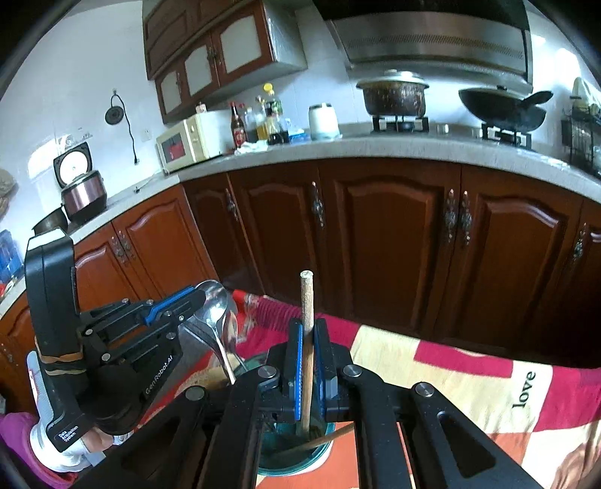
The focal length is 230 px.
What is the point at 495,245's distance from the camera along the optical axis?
458 mm

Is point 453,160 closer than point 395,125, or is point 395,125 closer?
point 453,160

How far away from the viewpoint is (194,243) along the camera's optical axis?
3.852 ft

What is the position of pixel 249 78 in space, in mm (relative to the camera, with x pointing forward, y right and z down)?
(876, -270, -968)

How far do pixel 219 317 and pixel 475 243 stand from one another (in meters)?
0.625

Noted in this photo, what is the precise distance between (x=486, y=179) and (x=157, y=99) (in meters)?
1.952

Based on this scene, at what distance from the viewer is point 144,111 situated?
3.502 ft

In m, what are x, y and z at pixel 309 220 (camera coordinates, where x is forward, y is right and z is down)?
(0.763, 0.023, -0.153)

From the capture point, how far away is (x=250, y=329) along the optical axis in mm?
445

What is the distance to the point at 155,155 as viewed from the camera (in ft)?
4.150

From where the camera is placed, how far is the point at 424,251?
1.973 ft

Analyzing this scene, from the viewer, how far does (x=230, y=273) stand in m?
1.250

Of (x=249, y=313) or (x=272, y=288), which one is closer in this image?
(x=249, y=313)

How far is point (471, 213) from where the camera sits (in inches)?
18.18

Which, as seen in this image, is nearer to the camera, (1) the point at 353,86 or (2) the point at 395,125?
(2) the point at 395,125

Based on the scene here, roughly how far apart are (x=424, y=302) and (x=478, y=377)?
502 mm

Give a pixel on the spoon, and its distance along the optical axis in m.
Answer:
[216, 305], 0.206 m

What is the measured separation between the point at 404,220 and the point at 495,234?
26.8cm
